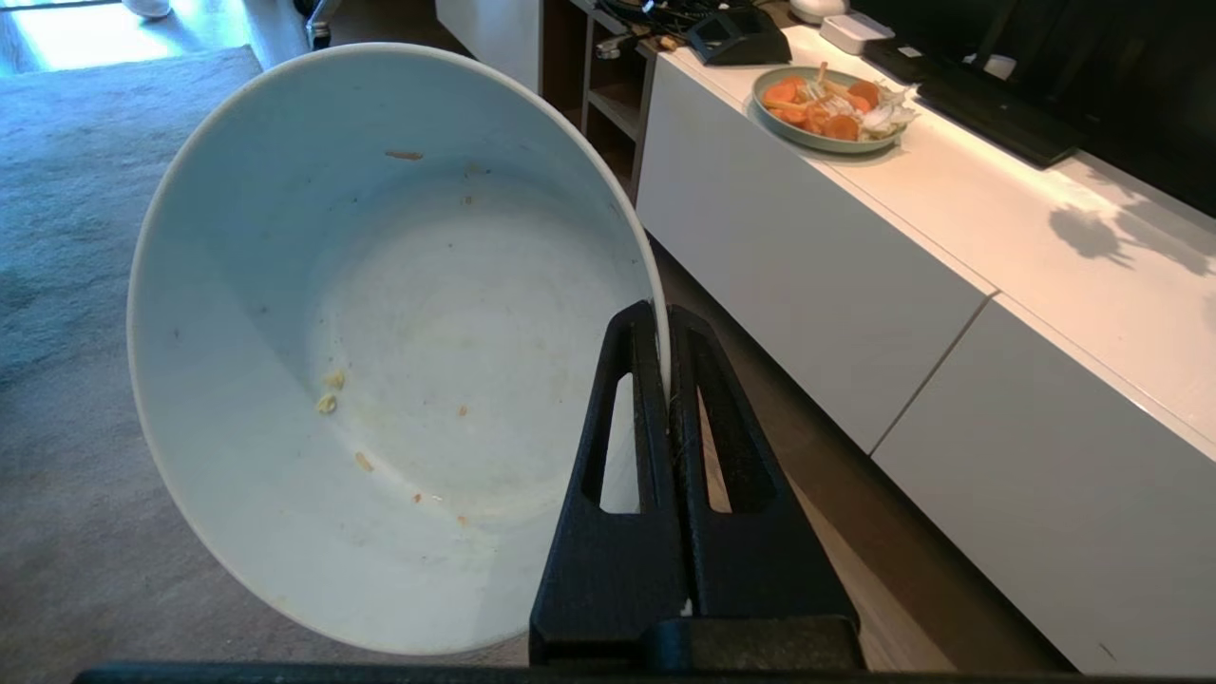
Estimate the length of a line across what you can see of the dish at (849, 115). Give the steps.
Real size ≈ 20.0 cm
Endpoints: (755, 81), (901, 134)
Size in the image = √((901 - 755)² + (134 - 81)²) = 155 px
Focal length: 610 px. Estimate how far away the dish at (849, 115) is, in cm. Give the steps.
Depth = focal length × real size / size in the image = 610 × 20.0 / 155 = 78.7 cm
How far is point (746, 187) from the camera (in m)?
0.843
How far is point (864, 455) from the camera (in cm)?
95.2
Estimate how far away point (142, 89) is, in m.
1.475
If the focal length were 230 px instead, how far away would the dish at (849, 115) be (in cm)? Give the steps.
Depth = focal length × real size / size in the image = 230 × 20.0 / 155 = 29.7 cm
